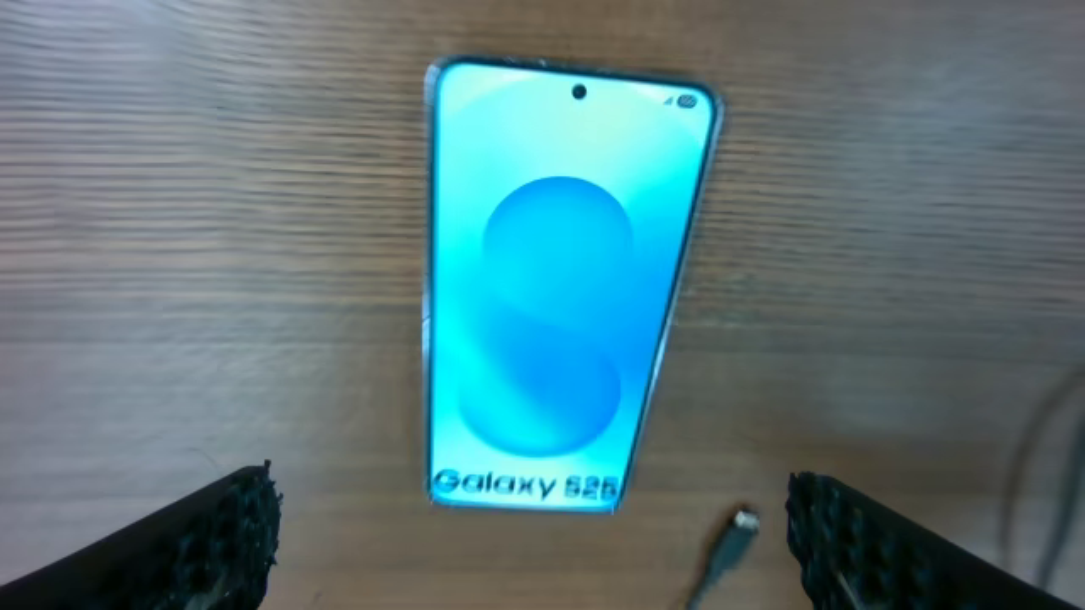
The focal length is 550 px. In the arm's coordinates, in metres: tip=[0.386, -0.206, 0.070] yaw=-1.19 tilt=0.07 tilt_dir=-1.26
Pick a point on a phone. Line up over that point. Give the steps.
Phone: at (551, 290)
Going straight down, the gripper lands at: (523, 312)
Gap right in the picture ~ 0.008 m
Gap up in the picture ~ 0.006 m
Picture right, in the arm's axes = (cos(yaw), sin(yaw)) = (cos(-1.19), sin(-1.19)) = (0.372, -0.928)
Picture up, in the arm's axes = (-sin(yaw), cos(yaw)) = (0.928, 0.372)
Move = gap right * picture right + gap up * picture up = 0.008 * (0.372, -0.928) + 0.006 * (0.928, 0.372) = (0.009, -0.005) m
Goal = tip + move = (0.386, -0.206) + (0.009, -0.005) = (0.395, -0.211) m
Distance to move = sqrt(0.009**2 + (-0.005)**2) = 0.010 m
Lined up before moving (within 0.02 m)? 0.010 < 0.02, so yes
